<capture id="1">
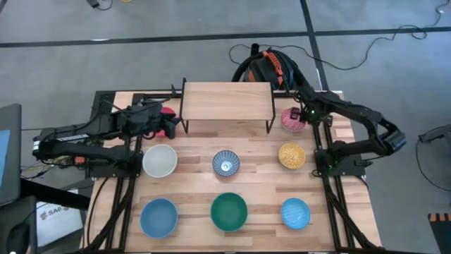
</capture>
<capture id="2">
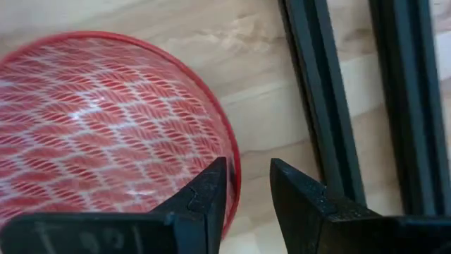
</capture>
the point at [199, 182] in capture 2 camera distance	7.7 centimeters
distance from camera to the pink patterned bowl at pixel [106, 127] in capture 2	14.1 centimeters
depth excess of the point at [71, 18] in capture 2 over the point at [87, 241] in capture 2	11.1 centimeters
